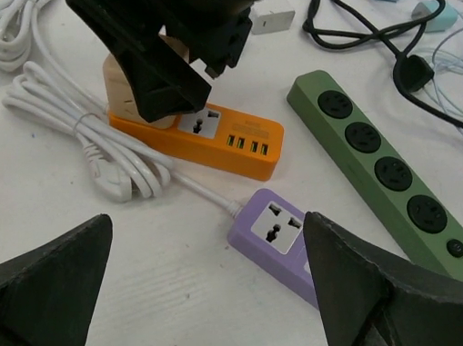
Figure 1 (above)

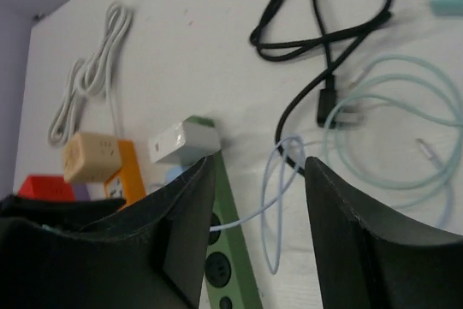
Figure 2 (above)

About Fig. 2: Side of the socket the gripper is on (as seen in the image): right
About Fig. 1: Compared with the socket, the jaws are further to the left in the image.
